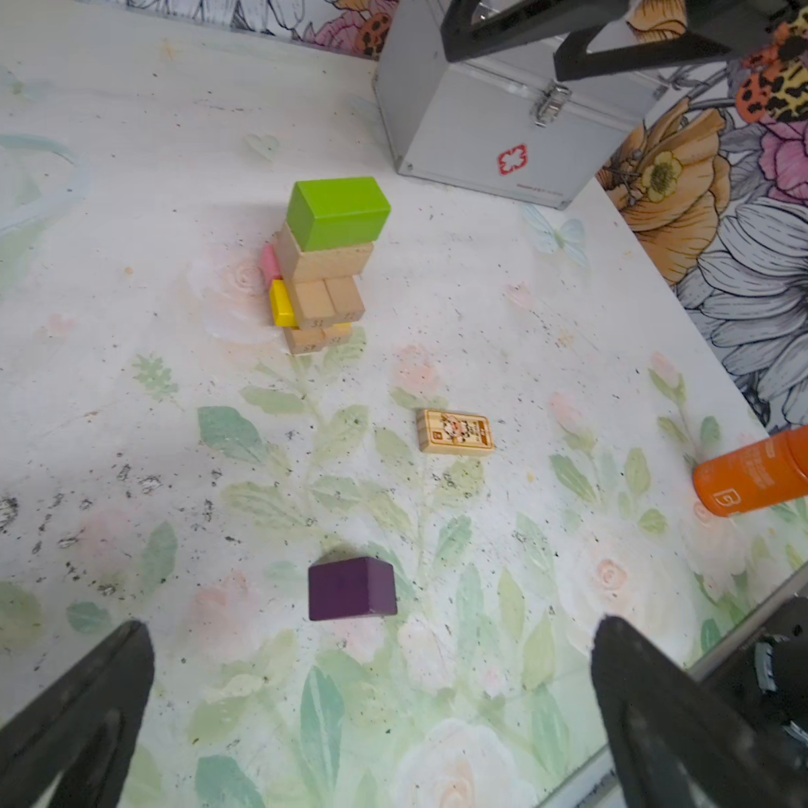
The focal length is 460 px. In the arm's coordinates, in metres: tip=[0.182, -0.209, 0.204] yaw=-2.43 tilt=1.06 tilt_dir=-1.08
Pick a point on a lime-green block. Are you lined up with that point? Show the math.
Lime-green block: at (340, 211)
Where the gripper would land if lowered vertically: (239, 677)
Gap right in the image: about 0.012 m
Gap up in the image: about 0.234 m
Image right, in the arm's axes = (cos(yaw), sin(yaw)) = (cos(-2.43), sin(-2.43)) = (-0.757, -0.653)
Image up, in the arm's axes = (-sin(yaw), cos(yaw)) = (0.653, -0.757)
Move = gap right * image right + gap up * image up = 0.012 * (-0.757, -0.653) + 0.234 * (0.653, -0.757) = (0.144, -0.185) m
New position = tip + move = (0.182, -0.209) + (0.144, -0.185) = (0.326, -0.394) m
Distance to move = sqrt(0.144^2 + (-0.185)^2) = 0.234 m
Lined up (within 0.02 m)? 0.234 >= 0.02, so no
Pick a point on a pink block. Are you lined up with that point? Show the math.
Pink block: at (268, 264)
Where the gripper would land if lowered vertically: (239, 677)
Gap right in the image: about -0.021 m, ignoring height (the point only appears right of the landing spot because of the viewpoint)
Gap up in the image: about 0.251 m
Image right, in the arm's axes = (cos(yaw), sin(yaw)) = (cos(-2.43), sin(-2.43)) = (-0.757, -0.653)
Image up, in the arm's axes = (-sin(yaw), cos(yaw)) = (0.653, -0.757)
Move = gap right * image right + gap up * image up = -0.021 * (-0.757, -0.653) + 0.251 * (0.653, -0.757) = (0.180, -0.176) m
New position = tip + move = (0.182, -0.209) + (0.180, -0.176) = (0.362, -0.385) m
Distance to move = sqrt(0.180^2 + (-0.176)^2) = 0.252 m
Lined up (within 0.02 m)? 0.252 >= 0.02, so no
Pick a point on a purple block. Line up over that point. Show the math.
Purple block: at (353, 587)
Where the gripper would land if lowered vertically: (239, 677)
Gap right in the image: about 0.056 m
Gap up in the image: about 0.042 m
Image right, in the arm's axes = (cos(yaw), sin(yaw)) = (cos(-2.43), sin(-2.43)) = (-0.757, -0.653)
Image up, in the arm's axes = (-sin(yaw), cos(yaw)) = (0.653, -0.757)
Move = gap right * image right + gap up * image up = 0.056 * (-0.757, -0.653) + 0.042 * (0.653, -0.757) = (-0.015, -0.068) m
New position = tip + move = (0.182, -0.209) + (-0.015, -0.068) = (0.167, -0.277) m
Distance to move = sqrt((-0.015)^2 + (-0.068)^2) = 0.070 m
Lined up already (within 0.02 m)? 0.070 >= 0.02, so no
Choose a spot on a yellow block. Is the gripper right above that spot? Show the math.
Yellow block: at (281, 310)
Where the gripper would land if lowered vertically: (239, 677)
Gap right in the image: about -0.007 m, ignoring height (the point only appears right of the landing spot because of the viewpoint)
Gap up in the image: about 0.213 m
Image right, in the arm's axes = (cos(yaw), sin(yaw)) = (cos(-2.43), sin(-2.43)) = (-0.757, -0.653)
Image up, in the arm's axes = (-sin(yaw), cos(yaw)) = (0.653, -0.757)
Move = gap right * image right + gap up * image up = -0.007 * (-0.757, -0.653) + 0.213 * (0.653, -0.757) = (0.144, -0.157) m
New position = tip + move = (0.182, -0.209) + (0.144, -0.157) = (0.326, -0.366) m
Distance to move = sqrt(0.144^2 + (-0.157)^2) = 0.213 m
Lined up (within 0.02 m)? 0.213 >= 0.02, so no
